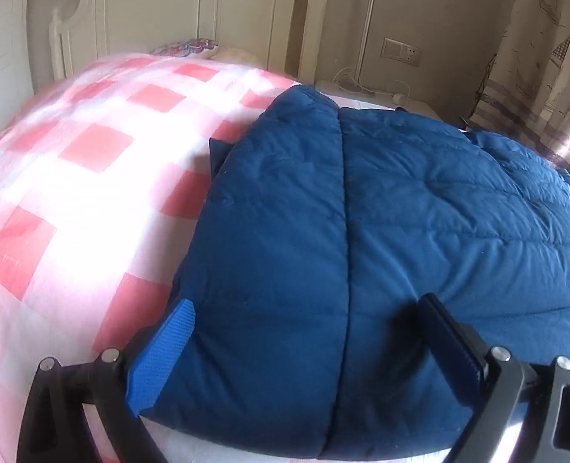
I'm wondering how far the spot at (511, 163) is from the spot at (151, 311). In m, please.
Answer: About 0.323 m
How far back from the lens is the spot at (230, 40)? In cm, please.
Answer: About 88.6 cm
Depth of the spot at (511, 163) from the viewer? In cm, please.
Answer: About 18.5 cm
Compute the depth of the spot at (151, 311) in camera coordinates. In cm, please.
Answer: About 13.9 cm
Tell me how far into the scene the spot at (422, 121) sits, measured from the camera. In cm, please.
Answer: About 22.8 cm
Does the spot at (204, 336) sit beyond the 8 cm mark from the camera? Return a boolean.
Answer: True
